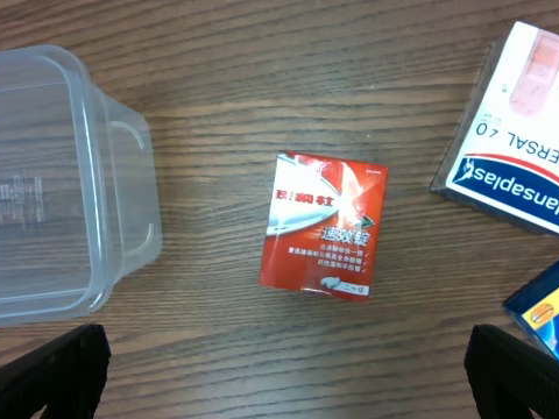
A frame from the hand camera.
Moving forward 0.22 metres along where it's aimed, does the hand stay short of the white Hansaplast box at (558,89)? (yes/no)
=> no
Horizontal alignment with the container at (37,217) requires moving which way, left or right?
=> Hmm, left.
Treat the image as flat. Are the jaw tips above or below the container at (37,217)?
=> In the image, the jaw tips are below the container at (37,217).
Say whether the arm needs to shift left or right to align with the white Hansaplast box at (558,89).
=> From what I can see, right.
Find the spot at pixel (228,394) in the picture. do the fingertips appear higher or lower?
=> In the picture, the fingertips appear higher than the spot at pixel (228,394).
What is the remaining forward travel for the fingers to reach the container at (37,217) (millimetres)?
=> That'd be 187 millimetres.
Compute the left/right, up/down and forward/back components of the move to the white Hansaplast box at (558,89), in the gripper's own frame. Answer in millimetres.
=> It's 160 millimetres right, 44 millimetres up and 156 millimetres forward.
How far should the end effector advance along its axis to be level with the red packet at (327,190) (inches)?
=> Estimated 5.8 inches.
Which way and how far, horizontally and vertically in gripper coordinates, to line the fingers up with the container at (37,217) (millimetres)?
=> The in-plane displacement from the gripper axis to the container at (37,217) amounts to 190 millimetres left and 55 millimetres down.
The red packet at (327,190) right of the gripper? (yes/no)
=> yes
